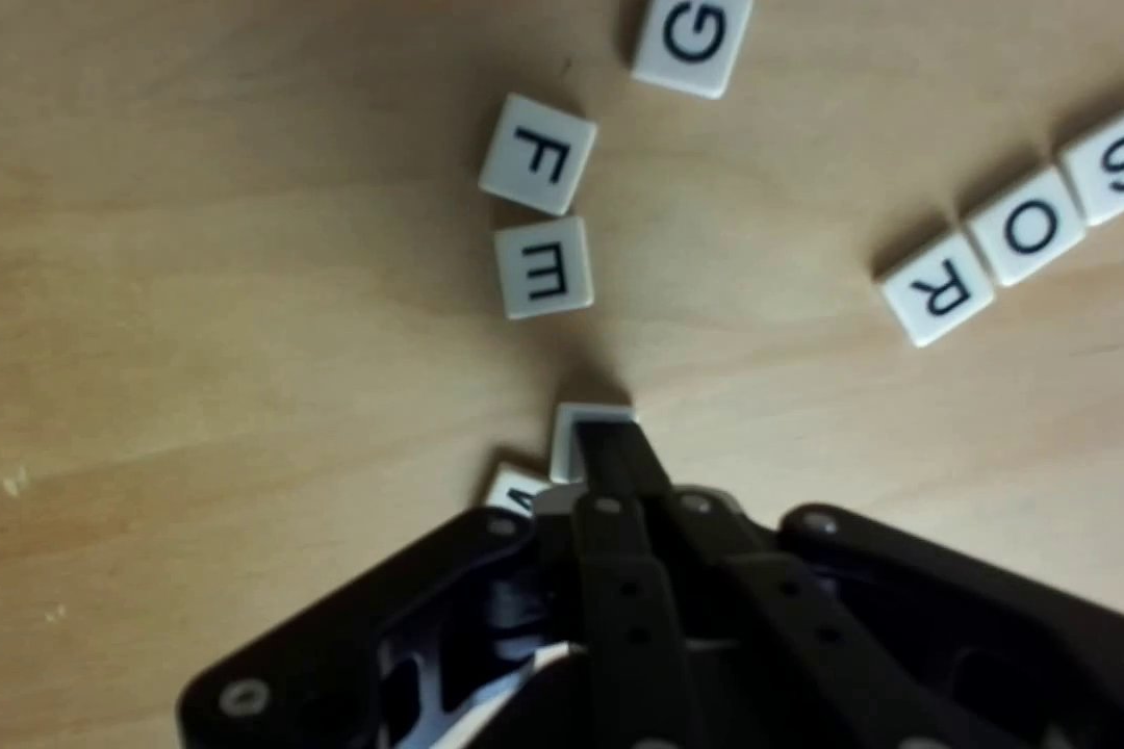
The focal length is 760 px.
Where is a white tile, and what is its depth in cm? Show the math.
Location: (540, 147)
Edges: (522, 202), (553, 109)
Size in the image = √((553 − 522)² + (202 − 109)²) = 98 px
Real size ≈ 1.8 cm
Depth = focal length × real size / size in the image = 760 × 1.8 / 98 = 14.0 cm
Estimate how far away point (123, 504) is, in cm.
17.7
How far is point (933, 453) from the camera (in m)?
0.180
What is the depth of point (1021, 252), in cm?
15.8
